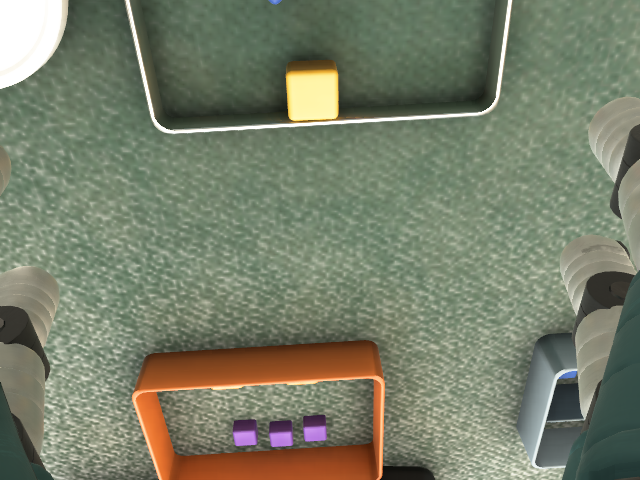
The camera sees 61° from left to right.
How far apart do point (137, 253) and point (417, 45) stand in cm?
20.7

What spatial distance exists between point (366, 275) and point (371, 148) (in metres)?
0.090

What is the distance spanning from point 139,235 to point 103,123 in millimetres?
72

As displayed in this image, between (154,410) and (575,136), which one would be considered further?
(154,410)

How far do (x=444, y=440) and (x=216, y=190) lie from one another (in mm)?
289

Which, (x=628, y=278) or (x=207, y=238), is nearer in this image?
(x=628, y=278)

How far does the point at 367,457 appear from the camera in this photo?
444 millimetres

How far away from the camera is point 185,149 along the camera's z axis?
307 mm

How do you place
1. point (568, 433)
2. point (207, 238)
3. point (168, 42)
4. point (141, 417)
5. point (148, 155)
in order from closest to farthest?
point (168, 42) < point (148, 155) < point (207, 238) < point (141, 417) < point (568, 433)

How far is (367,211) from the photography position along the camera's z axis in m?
0.334

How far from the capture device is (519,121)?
1.005ft

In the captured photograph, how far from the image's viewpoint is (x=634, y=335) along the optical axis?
6.2cm

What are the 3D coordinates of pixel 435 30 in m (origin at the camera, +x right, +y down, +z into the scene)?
(0.059, -0.106, 0.278)

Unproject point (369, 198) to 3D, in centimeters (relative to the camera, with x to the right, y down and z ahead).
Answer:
(3.0, -2.5, 32.9)

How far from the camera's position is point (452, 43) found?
0.925 feet

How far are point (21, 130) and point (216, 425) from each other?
26.1 centimetres

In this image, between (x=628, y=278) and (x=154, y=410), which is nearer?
(x=628, y=278)

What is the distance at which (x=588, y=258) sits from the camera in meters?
0.135

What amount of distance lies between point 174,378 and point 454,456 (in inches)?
9.96

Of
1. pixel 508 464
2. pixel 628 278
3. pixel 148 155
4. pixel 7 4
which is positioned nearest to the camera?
pixel 628 278

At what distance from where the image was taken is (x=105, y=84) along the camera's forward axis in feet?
0.938

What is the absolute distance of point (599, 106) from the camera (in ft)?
0.996

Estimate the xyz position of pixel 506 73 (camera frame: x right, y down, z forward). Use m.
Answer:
(0.099, -0.089, 0.291)
